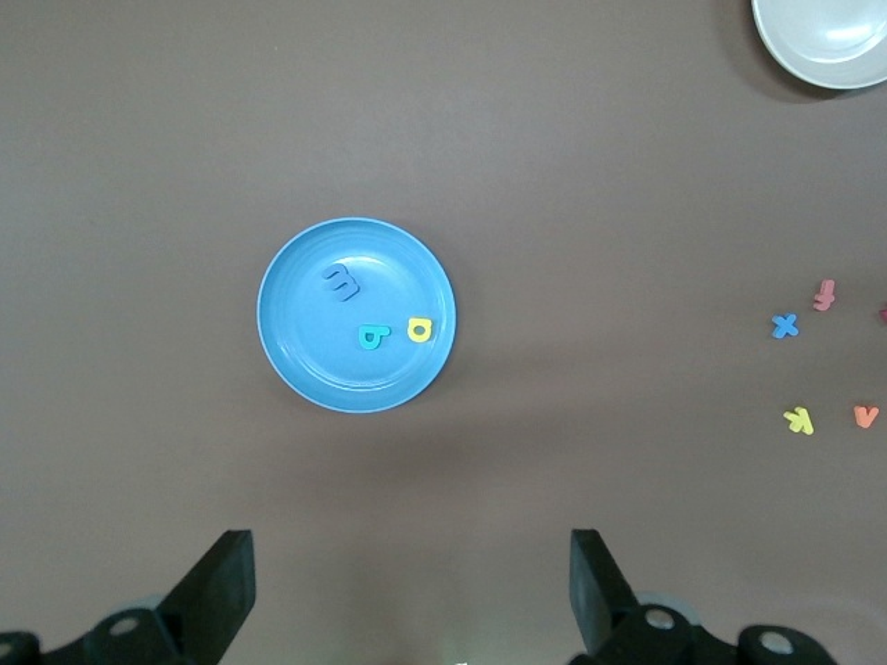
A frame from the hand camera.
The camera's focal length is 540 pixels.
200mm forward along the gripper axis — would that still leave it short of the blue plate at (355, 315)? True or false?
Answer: true
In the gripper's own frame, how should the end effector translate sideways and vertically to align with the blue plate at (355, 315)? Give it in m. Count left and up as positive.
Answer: +0.086, +0.052
